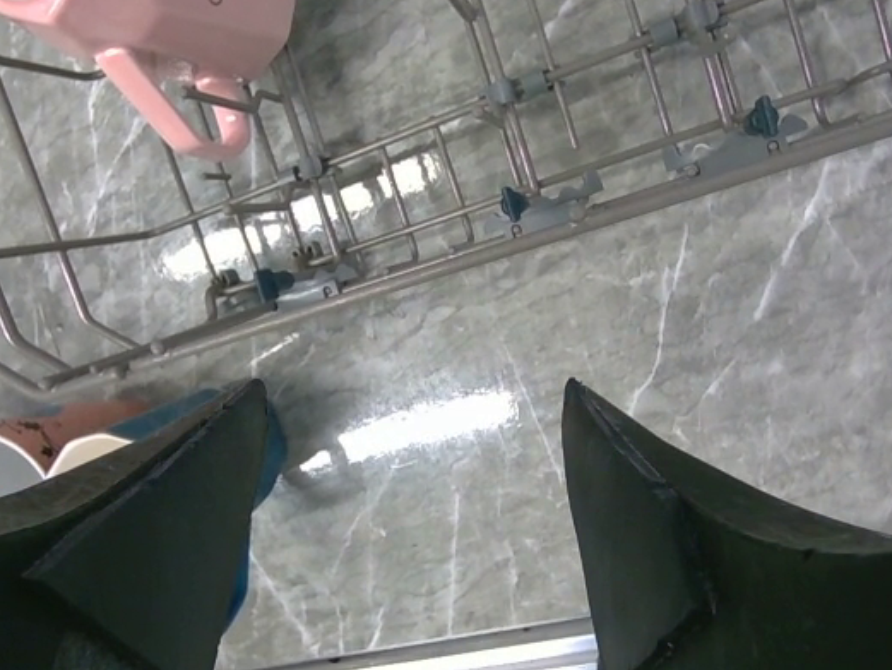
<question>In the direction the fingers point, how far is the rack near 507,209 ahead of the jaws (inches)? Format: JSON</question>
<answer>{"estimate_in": 3.8}</answer>
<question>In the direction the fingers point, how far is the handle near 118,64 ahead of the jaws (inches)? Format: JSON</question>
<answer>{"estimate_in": 6.1}</answer>
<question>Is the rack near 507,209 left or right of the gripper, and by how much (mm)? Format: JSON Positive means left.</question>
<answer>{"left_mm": -30}</answer>
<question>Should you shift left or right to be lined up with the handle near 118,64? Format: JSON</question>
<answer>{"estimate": "left"}</answer>
